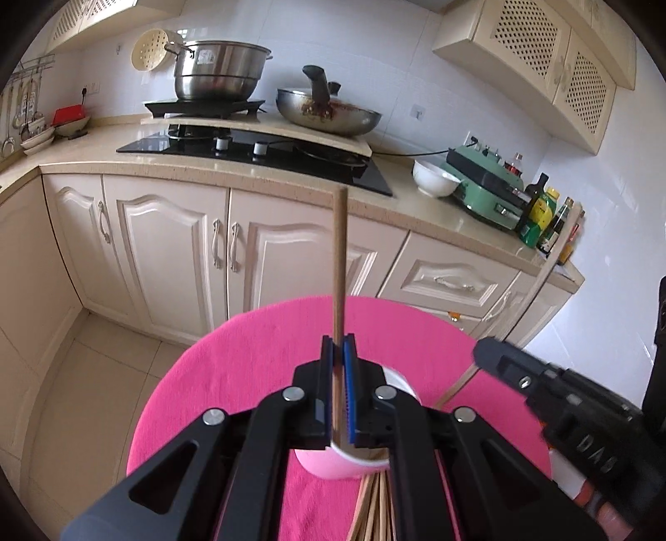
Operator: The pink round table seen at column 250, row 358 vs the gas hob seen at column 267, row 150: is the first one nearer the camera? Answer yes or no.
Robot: yes
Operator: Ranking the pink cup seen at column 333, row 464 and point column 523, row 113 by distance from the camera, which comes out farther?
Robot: Farther: point column 523, row 113
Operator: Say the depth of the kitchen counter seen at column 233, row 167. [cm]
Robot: 46.5 centimeters from the camera.
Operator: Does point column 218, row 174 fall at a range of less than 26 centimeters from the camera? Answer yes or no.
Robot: no
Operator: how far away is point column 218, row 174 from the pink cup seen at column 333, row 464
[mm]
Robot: Somewhere around 505 millimeters.
